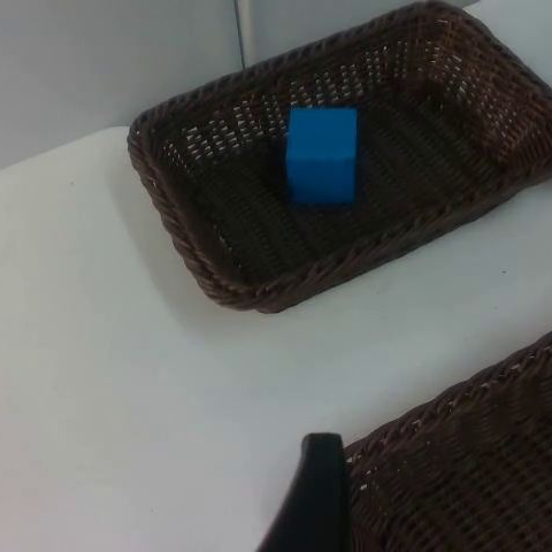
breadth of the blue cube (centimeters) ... 4.8
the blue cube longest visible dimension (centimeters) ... 6.8
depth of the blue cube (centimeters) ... 50.3
